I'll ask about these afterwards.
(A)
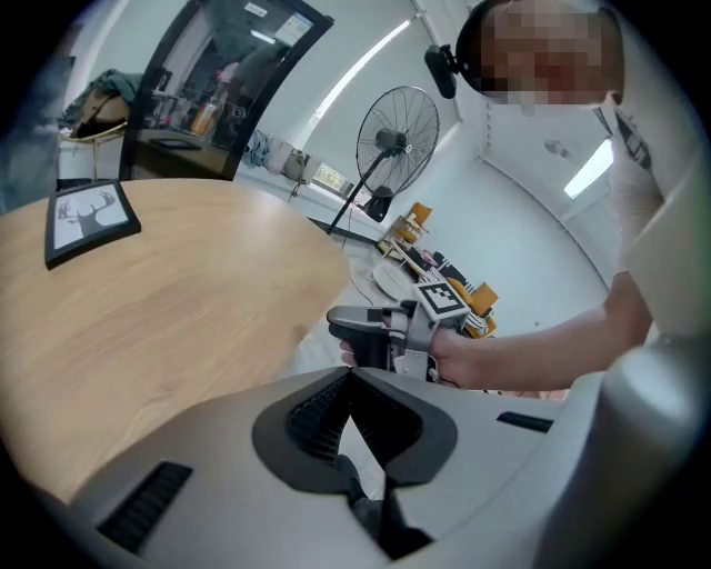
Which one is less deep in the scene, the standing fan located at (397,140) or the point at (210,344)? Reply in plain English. Comparing how far the standing fan located at (397,140) and the point at (210,344) are from the camera, the nearer is the point at (210,344).
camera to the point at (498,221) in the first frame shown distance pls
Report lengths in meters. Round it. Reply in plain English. The range from the camera to the point at (498,221) in the first frame shown is 2.4 m.
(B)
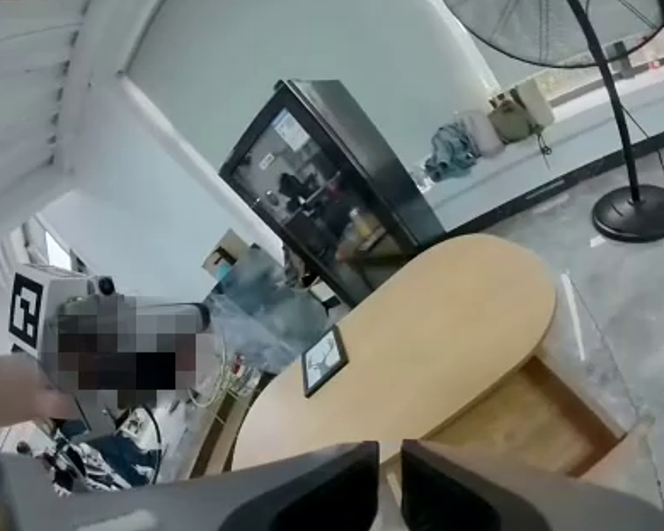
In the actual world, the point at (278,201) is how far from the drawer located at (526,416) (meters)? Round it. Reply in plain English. Measured in 3D, the distance from the point at (278,201) to the drawer located at (526,416) is 0.9 m.
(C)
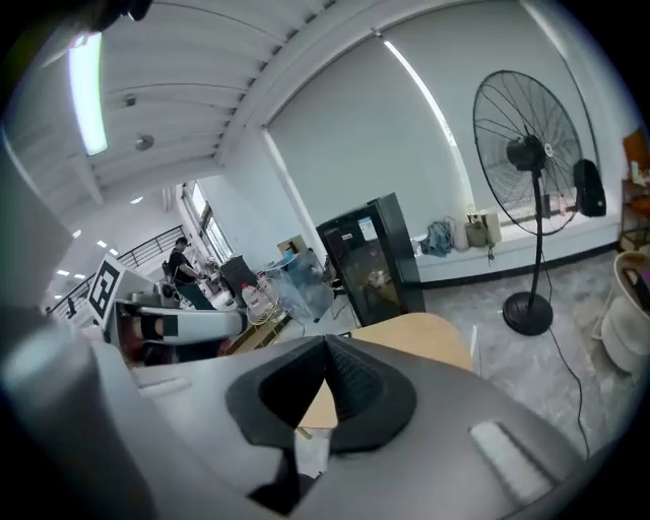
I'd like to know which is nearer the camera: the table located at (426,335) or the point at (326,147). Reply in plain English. Of the point at (326,147) and the table located at (426,335), the one nearer the lens is the table located at (426,335).
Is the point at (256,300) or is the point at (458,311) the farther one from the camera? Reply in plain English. Of the point at (256,300) and the point at (458,311), the camera is farther from the point at (256,300).
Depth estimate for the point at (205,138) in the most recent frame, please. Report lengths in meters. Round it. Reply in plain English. The point at (205,138) in the most recent frame is at a depth of 1.5 m.
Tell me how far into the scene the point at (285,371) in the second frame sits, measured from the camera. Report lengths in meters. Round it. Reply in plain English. Looking through the camera, the point at (285,371) in the second frame is about 0.8 m away.
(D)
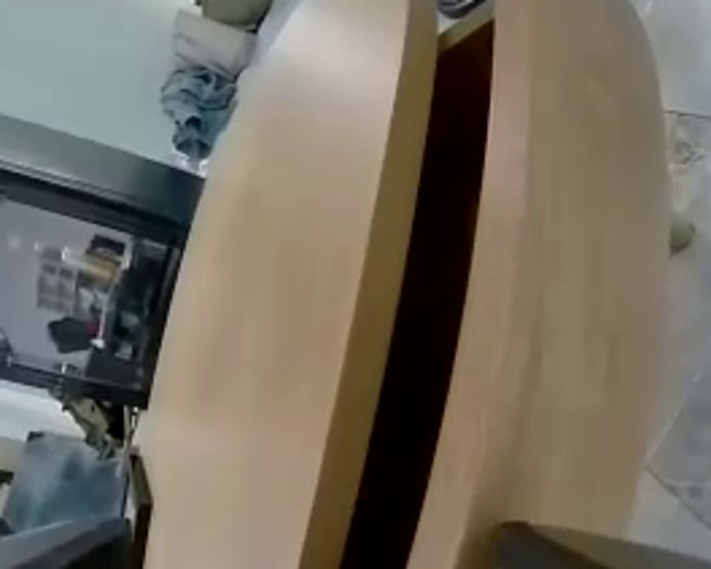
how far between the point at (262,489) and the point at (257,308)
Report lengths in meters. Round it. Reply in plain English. The straight-line distance between the point at (262,489) and the point at (257,308) is 0.1 m.
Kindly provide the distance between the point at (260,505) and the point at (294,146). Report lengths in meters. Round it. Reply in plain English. The Euclidean distance from the point at (260,505) to the point at (294,146) measures 0.2 m.
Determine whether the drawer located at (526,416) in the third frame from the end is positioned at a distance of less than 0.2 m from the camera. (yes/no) no
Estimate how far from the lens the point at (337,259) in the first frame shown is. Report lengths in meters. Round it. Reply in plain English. From the lens, the point at (337,259) in the first frame shown is about 0.5 m away.
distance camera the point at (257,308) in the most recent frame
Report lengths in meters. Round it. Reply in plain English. The point at (257,308) in the most recent frame sits 0.2 m from the camera.
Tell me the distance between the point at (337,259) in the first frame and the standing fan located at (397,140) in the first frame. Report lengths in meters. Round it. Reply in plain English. The Euclidean distance from the point at (337,259) in the first frame to the standing fan located at (397,140) in the first frame measures 1.0 m.
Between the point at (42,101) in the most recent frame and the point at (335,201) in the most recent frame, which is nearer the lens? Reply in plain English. Between the point at (335,201) in the most recent frame and the point at (42,101) in the most recent frame, the lens is nearest to the point at (335,201) in the most recent frame.
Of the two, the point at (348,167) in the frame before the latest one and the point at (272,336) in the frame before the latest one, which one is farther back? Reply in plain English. When the point at (348,167) in the frame before the latest one and the point at (272,336) in the frame before the latest one are compared by camera distance, the farther is the point at (272,336) in the frame before the latest one.
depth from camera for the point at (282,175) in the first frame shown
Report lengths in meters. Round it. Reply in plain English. The distance from the camera to the point at (282,175) in the first frame shown is 1.1 m.
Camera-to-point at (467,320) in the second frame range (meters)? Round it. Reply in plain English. The range from the camera to the point at (467,320) in the second frame is 0.4 m.
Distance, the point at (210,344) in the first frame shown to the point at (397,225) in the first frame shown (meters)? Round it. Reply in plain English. The point at (210,344) in the first frame shown and the point at (397,225) in the first frame shown are 2.9 m apart.
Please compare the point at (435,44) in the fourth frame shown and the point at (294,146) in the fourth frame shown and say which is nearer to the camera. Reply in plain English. Looking at the point at (435,44) in the fourth frame shown and the point at (294,146) in the fourth frame shown, the camera sits closer to the point at (435,44) in the fourth frame shown.
